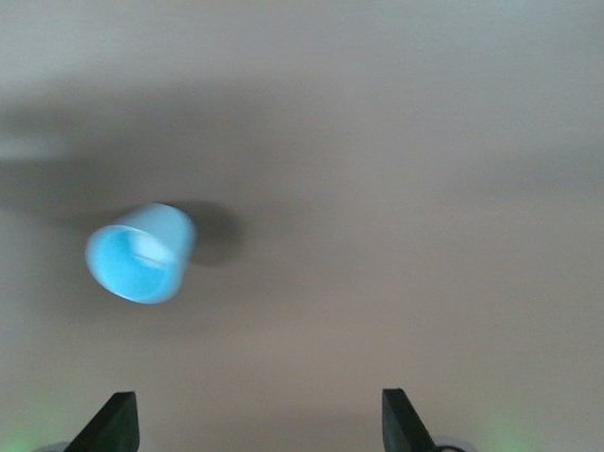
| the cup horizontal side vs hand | left |
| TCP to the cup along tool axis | 0.237 meters |
